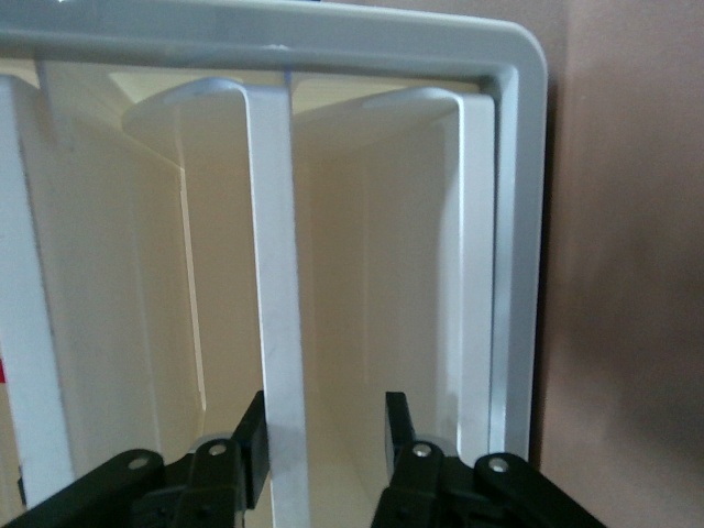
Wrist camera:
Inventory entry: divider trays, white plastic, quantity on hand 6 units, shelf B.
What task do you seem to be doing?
I seem to be reaching my gripper toward a white divided container, perhaps to put something in or take something out.
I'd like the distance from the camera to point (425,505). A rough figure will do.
9 centimeters
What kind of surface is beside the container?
A plain brownish surface
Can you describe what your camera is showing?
My black gripper fingers are in front of an empty-looking white plastic container with upright dividers, next to a plain brown surface.
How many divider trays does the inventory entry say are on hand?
6 units
